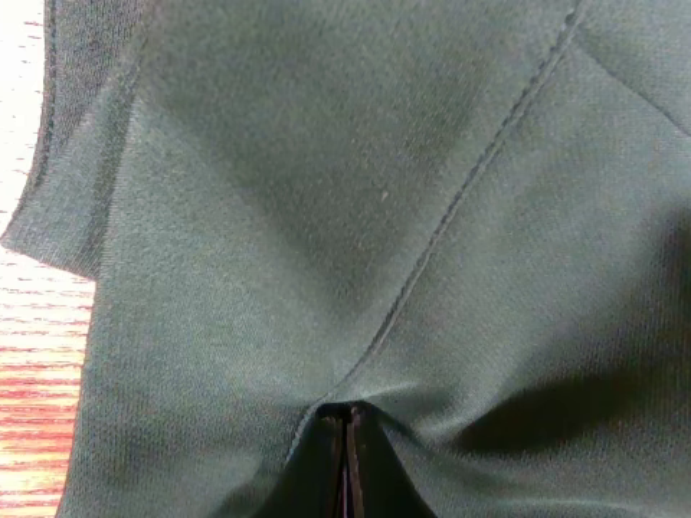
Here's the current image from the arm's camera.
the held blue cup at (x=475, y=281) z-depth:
Held blue cup not found.
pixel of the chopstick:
Chopstick not found.
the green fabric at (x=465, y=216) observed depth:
92 millimeters.
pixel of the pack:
No pack in view.
